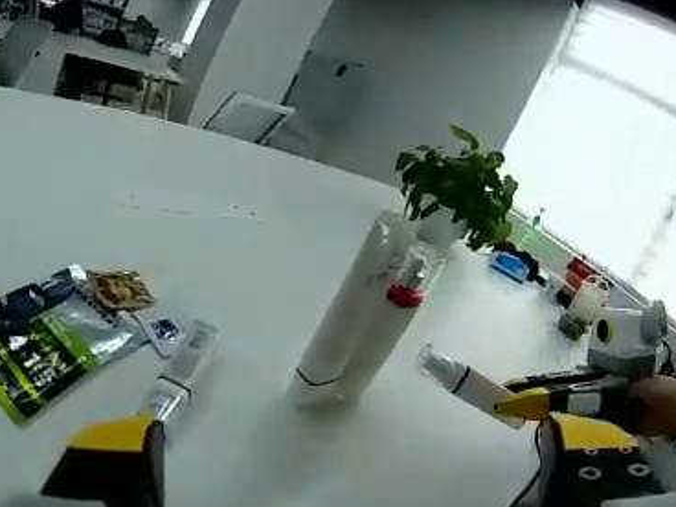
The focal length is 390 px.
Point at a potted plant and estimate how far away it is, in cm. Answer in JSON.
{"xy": [465, 184], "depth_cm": 101.2}
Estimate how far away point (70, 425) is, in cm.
19.2
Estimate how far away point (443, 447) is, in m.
0.356
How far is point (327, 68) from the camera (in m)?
3.569
